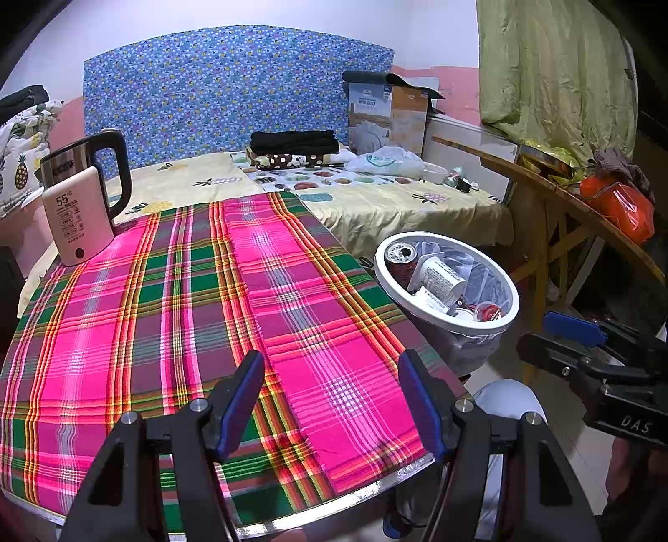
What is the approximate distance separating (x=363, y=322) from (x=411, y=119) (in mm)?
1351

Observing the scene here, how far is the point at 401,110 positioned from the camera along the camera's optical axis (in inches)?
42.00

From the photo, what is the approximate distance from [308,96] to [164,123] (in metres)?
0.841

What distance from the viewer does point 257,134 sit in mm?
1067

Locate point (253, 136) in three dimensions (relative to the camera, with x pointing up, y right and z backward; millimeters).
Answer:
(736, -374, -1060)

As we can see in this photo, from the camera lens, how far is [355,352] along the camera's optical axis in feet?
0.776

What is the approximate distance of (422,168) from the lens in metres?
1.086

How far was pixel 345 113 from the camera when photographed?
1359mm

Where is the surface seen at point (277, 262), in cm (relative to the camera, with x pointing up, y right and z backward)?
(3.3, -7.1, -34.0)

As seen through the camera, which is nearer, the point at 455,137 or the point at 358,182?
the point at 358,182

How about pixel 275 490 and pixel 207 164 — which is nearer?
pixel 275 490

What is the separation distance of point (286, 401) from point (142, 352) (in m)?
0.156

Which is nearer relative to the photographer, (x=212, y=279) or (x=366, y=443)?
(x=366, y=443)

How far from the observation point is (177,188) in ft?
2.667

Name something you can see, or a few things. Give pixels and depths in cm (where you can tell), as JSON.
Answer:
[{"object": "kettle", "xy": [79, 200]}, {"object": "headboard", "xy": [234, 87], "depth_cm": 100.6}, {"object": "plaid cloth", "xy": [200, 292], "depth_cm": 28.2}, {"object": "curtain", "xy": [555, 62]}, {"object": "bed sheet", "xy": [397, 208], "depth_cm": 77.1}]

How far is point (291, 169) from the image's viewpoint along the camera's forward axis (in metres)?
1.054

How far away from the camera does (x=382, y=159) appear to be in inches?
42.07

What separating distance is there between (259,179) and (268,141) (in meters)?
0.281
